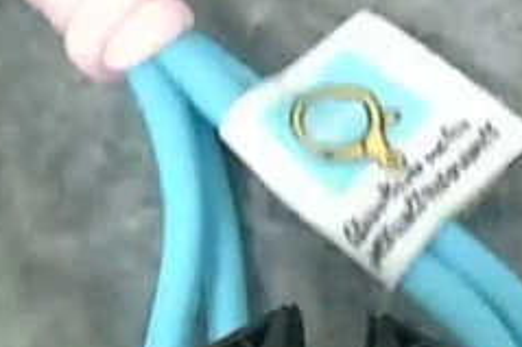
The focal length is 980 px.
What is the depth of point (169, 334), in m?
0.128
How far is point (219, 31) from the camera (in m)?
0.136
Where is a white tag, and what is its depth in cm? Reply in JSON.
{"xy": [372, 134], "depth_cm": 12.7}
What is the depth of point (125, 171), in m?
0.135
